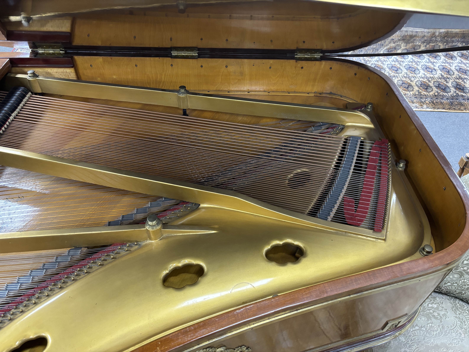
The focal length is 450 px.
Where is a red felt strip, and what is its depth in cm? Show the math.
Location: (369, 188)
Edge pixels: (358, 225), (385, 139)
Span in pixels = sqrt((385 - 358)^2 + (225 - 139)^2) = 90 px
True span: about 24.8 cm
Distance = focal length * true span / span in pixels = 450 * 24.8 / 90 = 124.0 cm
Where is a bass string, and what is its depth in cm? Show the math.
Location: (163, 121)
Edge pixels: (23, 110), (344, 138)
Span in pixels = sqrt((344 - 23)^2 + (138 - 110)^2) = 322 px
True span: about 102.1 cm
Distance = focal length * true span / span in pixels = 450 * 102.1 / 322 = 142.7 cm
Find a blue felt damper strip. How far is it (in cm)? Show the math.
Location: (341, 180)
Edge pixels: (324, 219), (358, 137)
Span in pixels = sqrt((358 - 324)^2 + (219 - 137)^2) = 89 px
True span: about 25.5 cm
Distance = focal length * true span / span in pixels = 450 * 25.5 / 89 = 128.9 cm
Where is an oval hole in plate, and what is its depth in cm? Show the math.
Location: (183, 276)
Edge pixels: (162, 283), (203, 269)
Span in pixels = sqrt((203 - 162)^2 + (283 - 269)^2) = 43 px
True span: about 10.8 cm
Distance = focal length * true span / span in pixels = 450 * 10.8 / 43 = 113.0 cm
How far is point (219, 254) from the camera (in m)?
1.113
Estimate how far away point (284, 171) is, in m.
1.336
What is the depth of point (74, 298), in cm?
104.5
